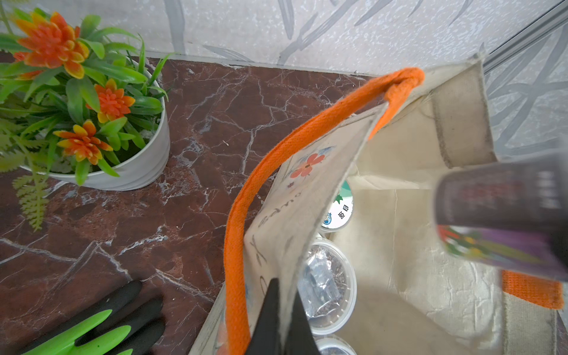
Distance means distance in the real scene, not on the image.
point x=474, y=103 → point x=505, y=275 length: 17 centimeters
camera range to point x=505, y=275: 19 centimeters
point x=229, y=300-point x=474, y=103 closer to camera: point x=229, y=300
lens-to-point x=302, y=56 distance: 44 centimeters
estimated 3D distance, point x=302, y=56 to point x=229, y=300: 47 centimeters
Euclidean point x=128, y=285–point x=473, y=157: 36 centimeters
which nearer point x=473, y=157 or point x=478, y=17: point x=473, y=157
